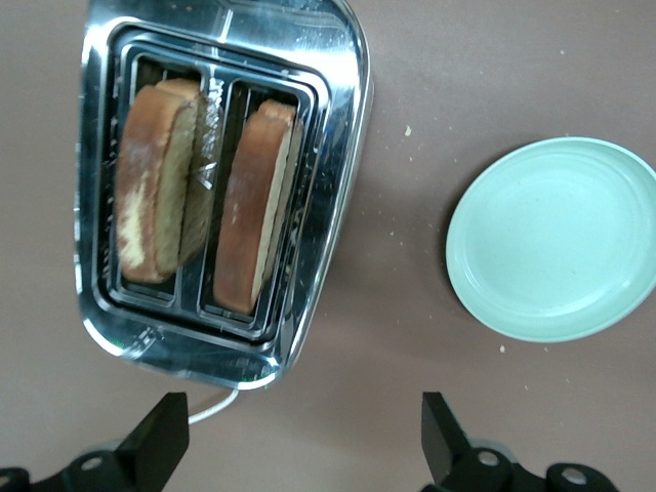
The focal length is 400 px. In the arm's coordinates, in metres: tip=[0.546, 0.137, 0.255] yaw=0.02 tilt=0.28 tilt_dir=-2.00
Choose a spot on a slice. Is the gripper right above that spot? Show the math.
Slice: at (160, 123)
Spot straight below the gripper: (351, 227)
Gap right in the image ≈ -0.067 m
Gap up in the image ≈ 0.110 m
Image right, in the arm's axes = (cos(yaw), sin(yaw)) = (cos(0.02), sin(0.02)) = (1.000, 0.020)
Image up, in the arm's axes = (-sin(yaw), cos(yaw)) = (-0.020, 1.000)
Move = gap right × image right + gap up × image up = -0.067 × (1.000, 0.020) + 0.110 × (-0.020, 1.000) = (-0.069, 0.109) m
Target = tip + move = (0.546, 0.137) + (-0.069, 0.109) = (0.477, 0.246) m
Length of the move = √((-0.069)² + 0.109²) = 0.129 m
Lined up (within 0.02 m)? 0.129 ≥ 0.02, so no
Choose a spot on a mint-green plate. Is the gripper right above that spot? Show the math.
Mint-green plate: at (551, 238)
Spot straight below the gripper: (351, 227)
Gap right in the image ≈ 0.196 m
Gap up in the image ≈ -0.007 m
Image right, in the arm's axes = (cos(yaw), sin(yaw)) = (cos(0.02), sin(0.02)) = (1.000, 0.020)
Image up, in the arm's axes = (-sin(yaw), cos(yaw)) = (-0.020, 1.000)
Move = gap right × image right + gap up × image up = 0.196 × (1.000, 0.020) + (-0.007) × (-0.020, 1.000) = (0.196, -0.003) m
Target = tip + move = (0.546, 0.137) + (0.196, -0.003) = (0.742, 0.134) m
Length of the move = √(0.196² + (-0.003)²) = 0.196 m
Lined up (within 0.02 m)? 0.196 ≥ 0.02, so no
